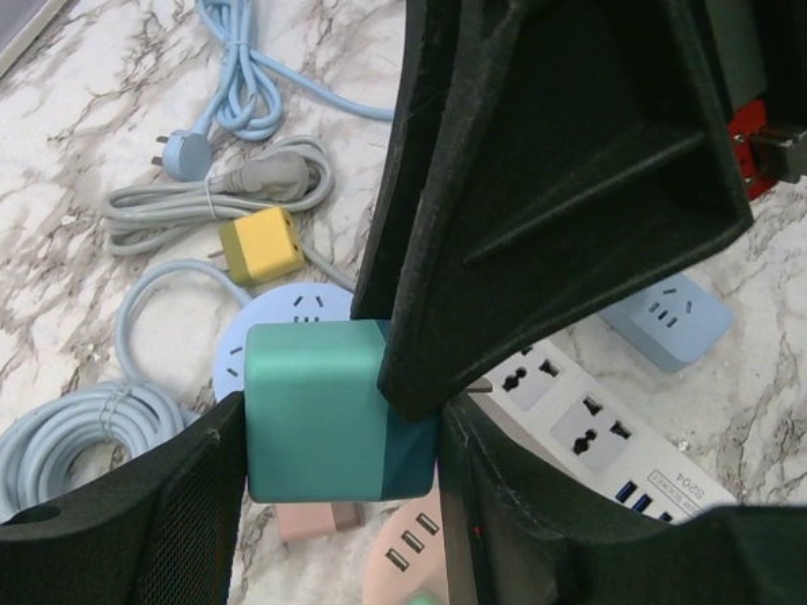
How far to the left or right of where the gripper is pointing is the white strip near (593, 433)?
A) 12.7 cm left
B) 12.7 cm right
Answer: B)
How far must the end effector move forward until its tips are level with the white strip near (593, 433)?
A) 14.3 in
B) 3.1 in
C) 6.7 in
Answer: B)
